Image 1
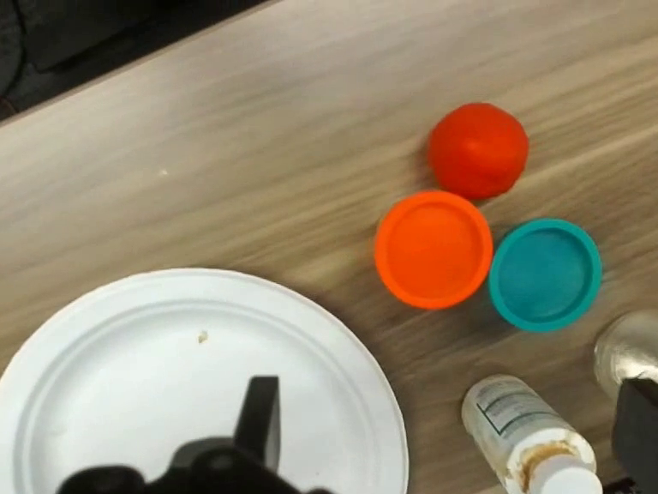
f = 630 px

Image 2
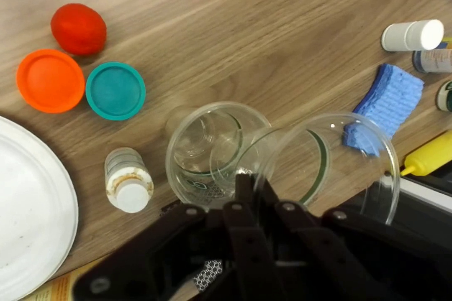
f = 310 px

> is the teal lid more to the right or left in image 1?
right
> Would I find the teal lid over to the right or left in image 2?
left
